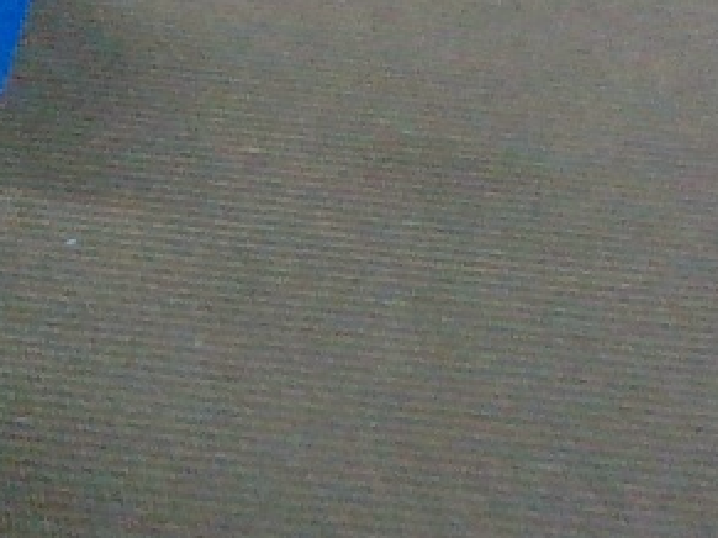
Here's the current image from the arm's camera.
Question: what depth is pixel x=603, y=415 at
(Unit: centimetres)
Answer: 22.6

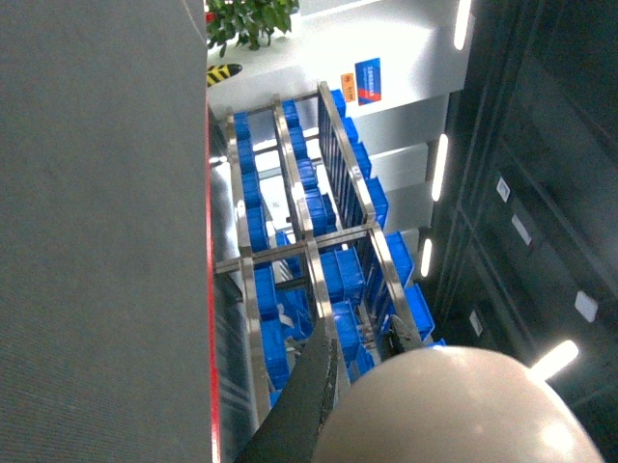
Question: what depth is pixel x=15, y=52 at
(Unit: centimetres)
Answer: 33.4

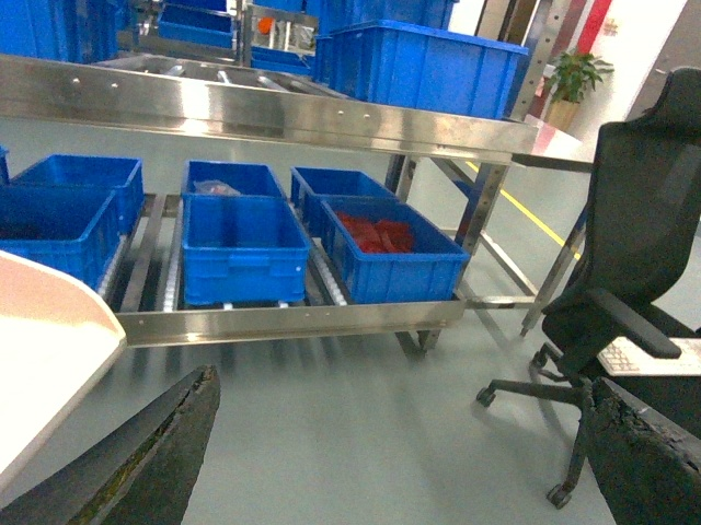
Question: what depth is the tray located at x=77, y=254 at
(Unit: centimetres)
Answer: 104.0

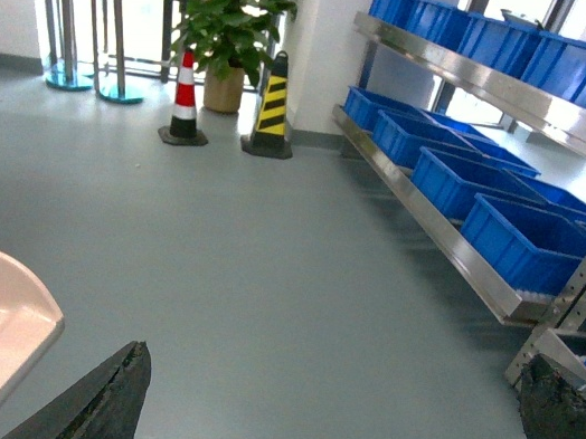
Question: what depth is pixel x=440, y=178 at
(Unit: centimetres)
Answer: 190.6

